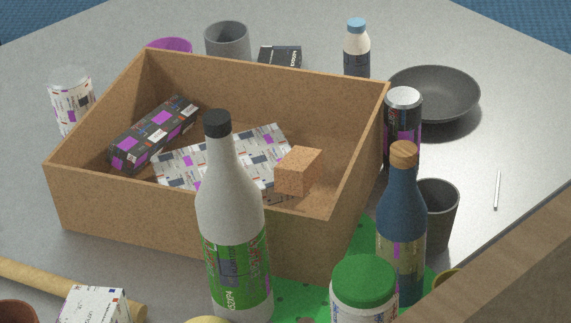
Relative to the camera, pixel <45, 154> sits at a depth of 1.33 m.
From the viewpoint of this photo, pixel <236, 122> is 1.36 m away.
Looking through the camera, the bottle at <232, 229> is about 0.92 m away.
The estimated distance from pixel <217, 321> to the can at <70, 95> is 0.46 m.
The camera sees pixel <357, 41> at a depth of 1.35 m.
